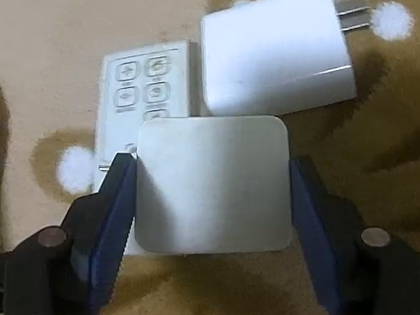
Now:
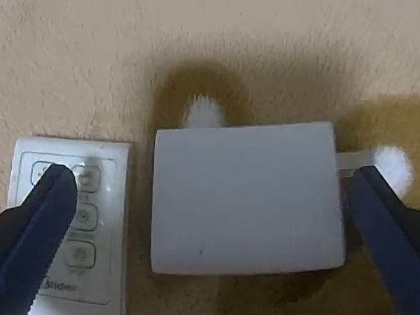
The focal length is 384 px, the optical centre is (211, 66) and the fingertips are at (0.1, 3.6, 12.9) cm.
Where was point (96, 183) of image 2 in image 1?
[166, 67]
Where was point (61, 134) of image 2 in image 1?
[138, 49]
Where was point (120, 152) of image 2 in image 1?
[181, 44]
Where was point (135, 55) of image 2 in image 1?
out of view
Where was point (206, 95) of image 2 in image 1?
out of view
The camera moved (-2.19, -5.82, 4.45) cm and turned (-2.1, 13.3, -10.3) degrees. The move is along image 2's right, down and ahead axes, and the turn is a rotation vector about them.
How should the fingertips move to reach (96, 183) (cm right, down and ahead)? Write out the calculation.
In image 1: (166, 67)
Lens distortion: large, but it mostly cancels out here
With the camera's turn undone = (166, 67) rotated by (2.1, -13.3, 10.3) degrees = (74, 36)
Parallax in y = 36 - 183 = -147 px
Pixels from centre = 36 - 66 = -30 px
Depth = (focal length * move down - pixels from centre * move ahead) / parallax = (384 * (-5.82) - (-30) * 4.45) / (-147) = (-2234.88 - (-133.5)) / (-147) = -2101.38 / (-147) = 14.3 cm
Right of the camera ~ -4.6 cm
Down from the camera ~ 4.7 cm
From the fingertips = (right, down, depth) - fingertips = (-4.6, 4.7, 14.3) - (0.1, 3.6, 12.9) = (-4.7, 1.1, 1.4) cm
Between the fingers? maybe
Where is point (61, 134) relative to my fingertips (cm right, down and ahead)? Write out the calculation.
In image 1: (138, 49)
Lens distortion: large, but it mostly cancels out here
With the camera's turn undone = (138, 49) rotated by (2.1, -13.3, 10.3) degrees = (46, 11)
Parallax in y = 11 - 134 = -123 px
Pixels from centre = 11 - 66 = -55 px
Depth = (focal length * move down - pixels from centre * move ahead) / parallax = (384 * (-5.82) - (-55) * 4.45) / (-123) = (-2234.88 - (-244.75)) / (-123) = -1990.13 / (-123) = 16.2 cm
Right of the camera ~ -6.8 cm
Down from the camera ~ 3.1 cm
From the fingertips = (right, down, depth) - fingertips = (-6.8, 3.1, 16.2) - (0.1, 3.6, 12.9) = (-6.9, -0.5, 3.3) cm
Between the fingers? no
